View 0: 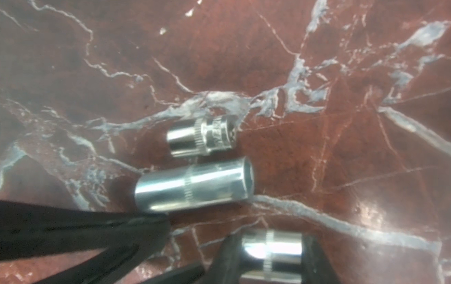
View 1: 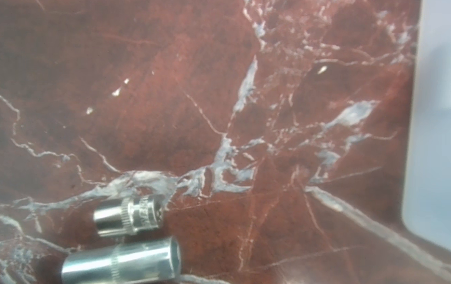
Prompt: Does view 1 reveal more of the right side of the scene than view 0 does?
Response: yes

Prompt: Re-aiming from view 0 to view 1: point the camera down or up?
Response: up

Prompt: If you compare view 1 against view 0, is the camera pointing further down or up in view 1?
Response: up

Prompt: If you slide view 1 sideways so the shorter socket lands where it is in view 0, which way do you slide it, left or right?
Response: right

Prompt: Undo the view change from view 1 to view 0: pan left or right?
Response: right

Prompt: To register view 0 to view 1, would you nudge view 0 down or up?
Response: down

